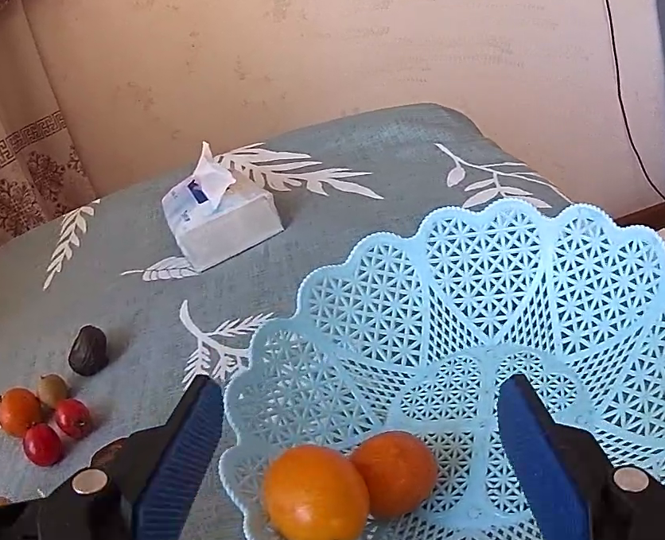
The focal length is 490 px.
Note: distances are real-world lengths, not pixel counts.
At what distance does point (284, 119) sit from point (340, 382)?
104.5 centimetres

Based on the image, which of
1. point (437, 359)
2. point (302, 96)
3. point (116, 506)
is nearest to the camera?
point (116, 506)

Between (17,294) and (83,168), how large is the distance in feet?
2.419

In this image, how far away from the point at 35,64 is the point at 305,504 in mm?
1266

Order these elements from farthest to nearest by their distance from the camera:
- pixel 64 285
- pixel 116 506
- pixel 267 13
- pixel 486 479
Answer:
1. pixel 267 13
2. pixel 64 285
3. pixel 486 479
4. pixel 116 506

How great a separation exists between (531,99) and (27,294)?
4.139 ft

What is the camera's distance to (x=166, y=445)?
0.087m

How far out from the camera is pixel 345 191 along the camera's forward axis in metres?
0.484

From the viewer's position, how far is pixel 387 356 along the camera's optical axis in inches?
10.52

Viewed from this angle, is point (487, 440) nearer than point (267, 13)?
Yes

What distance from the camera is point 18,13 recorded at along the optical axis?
2.990 feet

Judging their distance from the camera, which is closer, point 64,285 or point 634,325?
point 634,325

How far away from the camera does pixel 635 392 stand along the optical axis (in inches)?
7.20

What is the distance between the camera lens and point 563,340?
0.232 metres

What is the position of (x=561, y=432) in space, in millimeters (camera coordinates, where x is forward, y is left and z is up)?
(86, -45, -33)

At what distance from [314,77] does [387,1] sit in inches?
10.56

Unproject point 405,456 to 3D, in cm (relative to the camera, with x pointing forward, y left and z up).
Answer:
(18.2, -2.8, -7.3)

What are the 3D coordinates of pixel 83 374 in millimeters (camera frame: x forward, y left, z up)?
(346, 198, -83)

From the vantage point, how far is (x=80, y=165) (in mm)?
1135

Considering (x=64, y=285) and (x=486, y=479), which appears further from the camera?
(x=64, y=285)

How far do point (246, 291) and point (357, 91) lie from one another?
931mm

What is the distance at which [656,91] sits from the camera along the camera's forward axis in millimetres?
1211

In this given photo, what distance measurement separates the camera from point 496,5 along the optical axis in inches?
42.79
